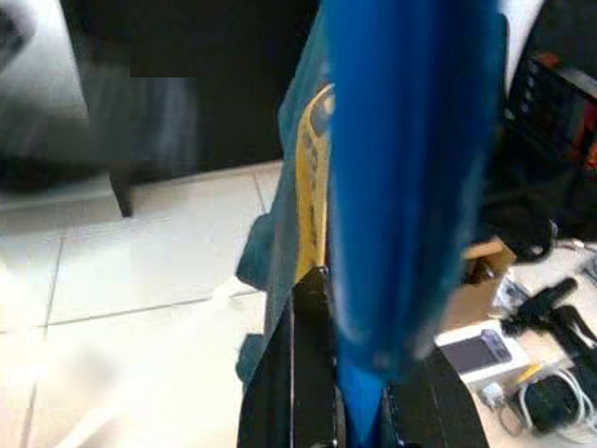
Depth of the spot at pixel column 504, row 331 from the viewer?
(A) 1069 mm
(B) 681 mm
A

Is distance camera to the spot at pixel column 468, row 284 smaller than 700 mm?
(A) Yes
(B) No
B

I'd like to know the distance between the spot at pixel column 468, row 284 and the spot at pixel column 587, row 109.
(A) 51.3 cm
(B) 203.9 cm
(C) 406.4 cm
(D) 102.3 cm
A

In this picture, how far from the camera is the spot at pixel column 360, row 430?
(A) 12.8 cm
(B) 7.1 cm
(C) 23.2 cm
B

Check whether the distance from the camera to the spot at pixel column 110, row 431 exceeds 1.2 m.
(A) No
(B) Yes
A

